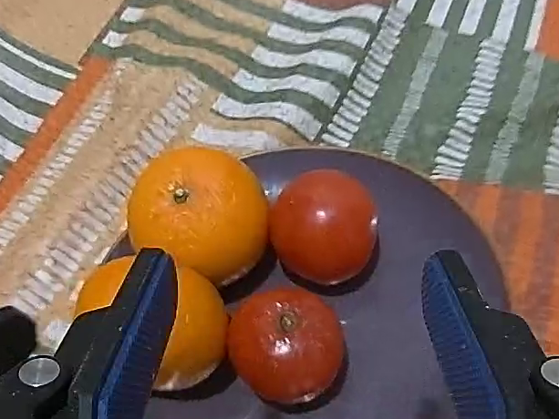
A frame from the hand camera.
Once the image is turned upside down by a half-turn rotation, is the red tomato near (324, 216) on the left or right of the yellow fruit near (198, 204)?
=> left
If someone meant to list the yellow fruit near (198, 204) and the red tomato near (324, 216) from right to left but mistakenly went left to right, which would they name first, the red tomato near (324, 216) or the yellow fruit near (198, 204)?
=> the yellow fruit
